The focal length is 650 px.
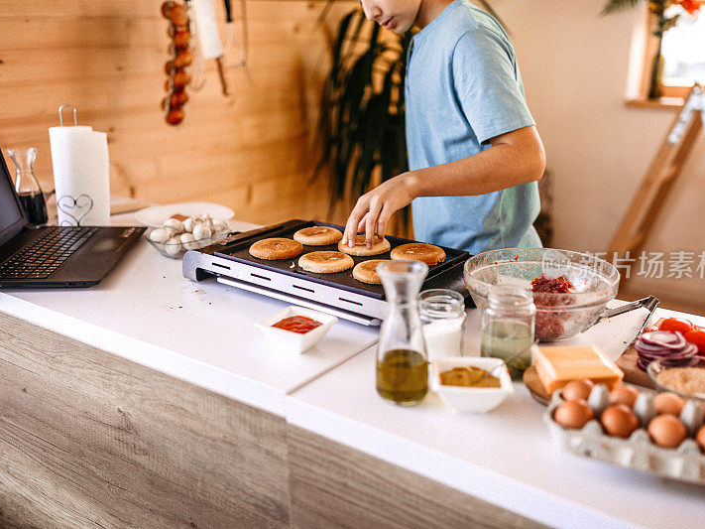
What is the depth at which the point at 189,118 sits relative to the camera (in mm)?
2868

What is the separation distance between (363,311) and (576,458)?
0.49m

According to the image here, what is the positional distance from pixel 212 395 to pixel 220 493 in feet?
0.64

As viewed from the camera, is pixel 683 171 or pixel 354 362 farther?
pixel 683 171

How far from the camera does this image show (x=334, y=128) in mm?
3506

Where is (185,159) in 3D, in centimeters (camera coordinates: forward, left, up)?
(291, 74, 47)

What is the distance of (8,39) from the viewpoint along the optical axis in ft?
7.19

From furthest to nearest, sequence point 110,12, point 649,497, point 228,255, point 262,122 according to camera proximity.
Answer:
point 262,122 > point 110,12 > point 228,255 > point 649,497

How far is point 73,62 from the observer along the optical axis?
7.82 ft

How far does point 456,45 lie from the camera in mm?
1511

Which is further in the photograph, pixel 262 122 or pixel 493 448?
pixel 262 122

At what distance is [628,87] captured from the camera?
3519 mm

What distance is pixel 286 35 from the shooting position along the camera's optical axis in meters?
3.23

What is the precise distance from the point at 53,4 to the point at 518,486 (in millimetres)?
2266

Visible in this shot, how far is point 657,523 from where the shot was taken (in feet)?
2.36

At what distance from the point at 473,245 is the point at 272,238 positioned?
58 centimetres

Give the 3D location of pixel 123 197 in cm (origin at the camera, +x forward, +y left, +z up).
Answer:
(265, 92, 27)

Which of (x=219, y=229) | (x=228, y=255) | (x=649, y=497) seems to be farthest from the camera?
(x=219, y=229)

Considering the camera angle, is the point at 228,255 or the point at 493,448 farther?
the point at 228,255

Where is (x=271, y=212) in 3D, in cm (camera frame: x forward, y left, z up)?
(341, 42, 27)

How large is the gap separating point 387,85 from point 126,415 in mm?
2317

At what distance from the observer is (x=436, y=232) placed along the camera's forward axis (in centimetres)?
182

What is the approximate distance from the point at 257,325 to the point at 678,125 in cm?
269
